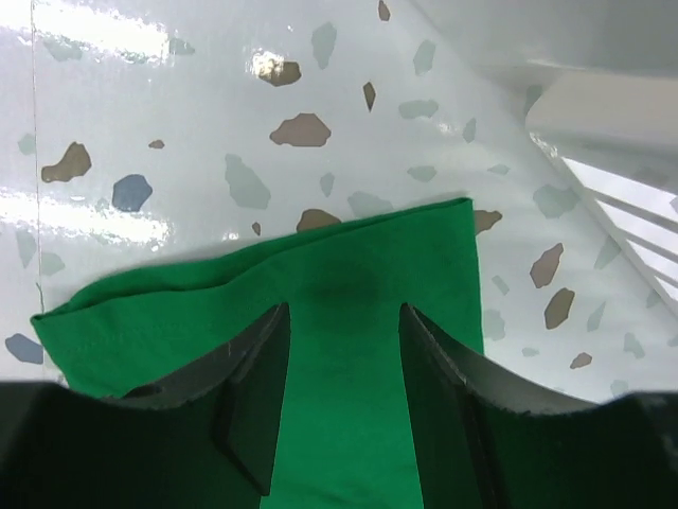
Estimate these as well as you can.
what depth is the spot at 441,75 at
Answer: roughly 14.6 centimeters
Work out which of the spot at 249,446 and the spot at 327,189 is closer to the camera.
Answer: the spot at 249,446
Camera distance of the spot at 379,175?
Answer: roughly 15.7 centimeters
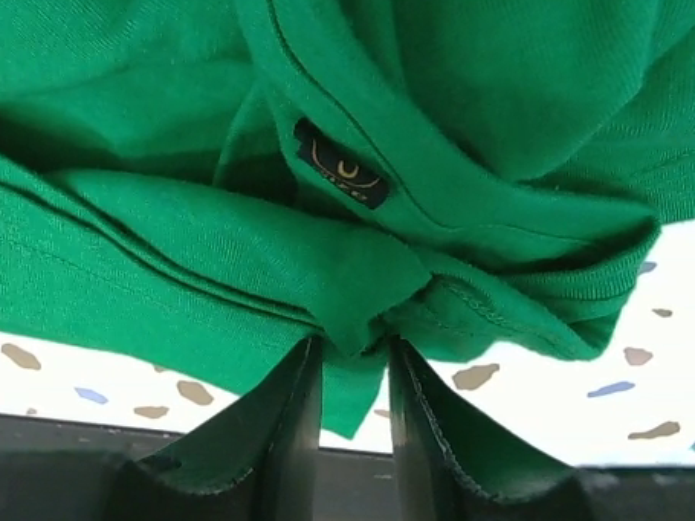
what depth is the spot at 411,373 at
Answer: roughly 11.5 centimeters
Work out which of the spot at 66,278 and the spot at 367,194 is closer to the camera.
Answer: the spot at 367,194
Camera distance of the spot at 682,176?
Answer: roughly 13.0 centimeters
